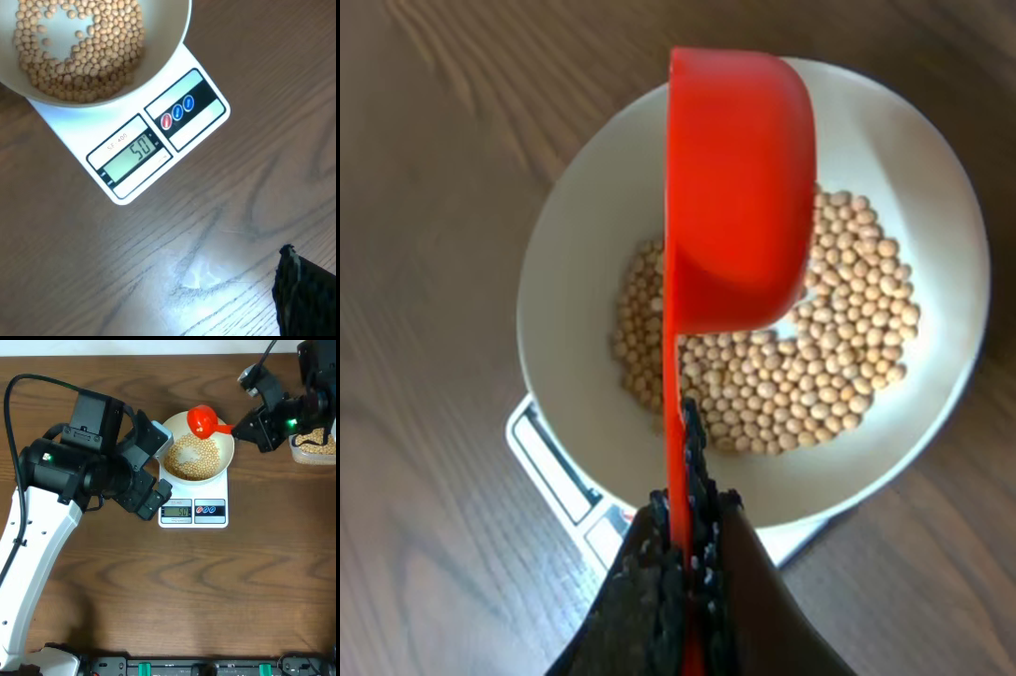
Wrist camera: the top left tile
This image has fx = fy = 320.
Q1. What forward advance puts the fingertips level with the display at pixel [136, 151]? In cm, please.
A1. The along-axis distance from the fingertips to the display at pixel [136, 151] works out to 21.1 cm.

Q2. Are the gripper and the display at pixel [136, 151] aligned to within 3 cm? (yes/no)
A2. no

